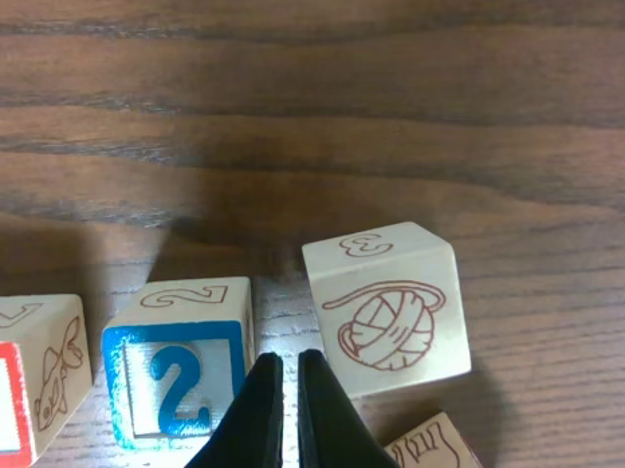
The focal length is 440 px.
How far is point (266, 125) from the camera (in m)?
0.112
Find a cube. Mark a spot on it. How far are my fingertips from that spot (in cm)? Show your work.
Where the fingertips would meet: pixel (283, 384), depth ≈ 9.5 cm
Cube: pixel (382, 271), depth ≈ 8.9 cm
Ahead = object depth - fingertip depth = 8.9 - 9.5 = -0.6 cm
Right of the fingertips ≈ 2.0 cm
Down from the fingertips ≈ -2.5 cm
Total distance = sqrt(ahead^2 + right^2 + down^2) = sqrt((-0.6)^2 + 2.0^2 + (-2.5)^2) = 3.3 cm
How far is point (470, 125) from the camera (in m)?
0.113
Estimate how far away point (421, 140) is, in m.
0.113
